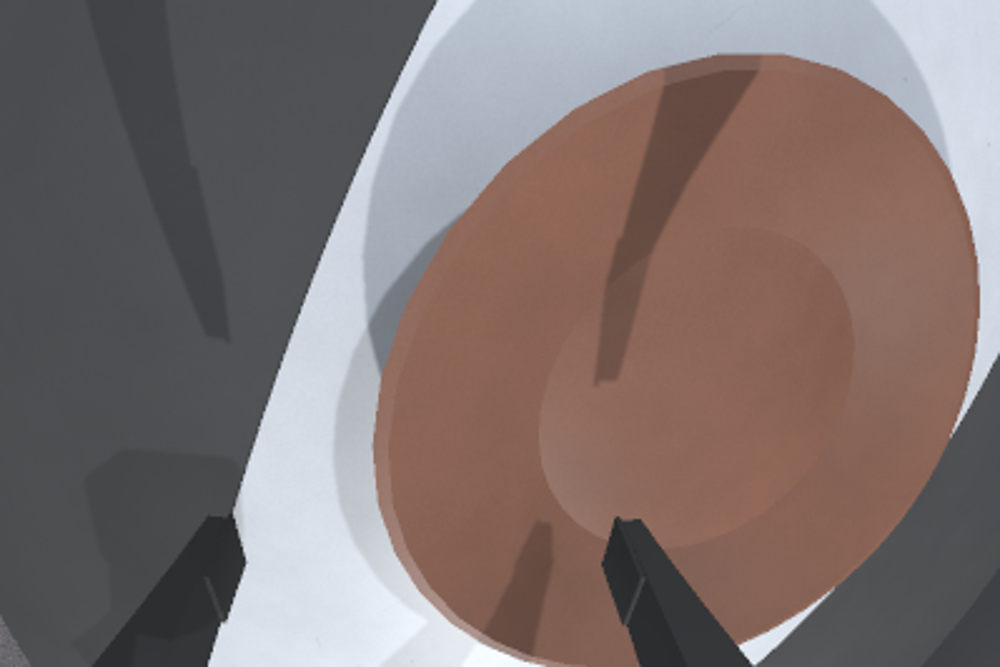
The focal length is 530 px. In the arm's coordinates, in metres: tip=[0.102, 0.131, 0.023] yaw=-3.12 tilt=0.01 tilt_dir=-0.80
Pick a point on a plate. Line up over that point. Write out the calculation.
Plate: pixel (680, 357)
Where the gripper would land: (424, 519)
Gap right in the picture ≈ 0.059 m
Gap up in the picture ≈ 0.032 m
Picture right, in the arm's axes = (cos(yaw), sin(yaw)) = (cos(-3.12), sin(-3.12)) = (-1.000, -0.022)
Picture up, in the arm's axes = (-sin(yaw), cos(yaw)) = (0.022, -1.000)
Move = gap right · picture right + gap up · picture up = 0.059 · (-1.000, -0.022) + 0.032 · (0.022, -1.000) = (-0.058, -0.033) m
New position = tip + move = (0.102, 0.131) + (-0.058, -0.033) = (0.044, 0.098) m
Distance to move = √((-0.058)² + (-0.033)²) = 0.067 m
Lined up already (within 0.02 m)? 0.067 ≥ 0.02, so no
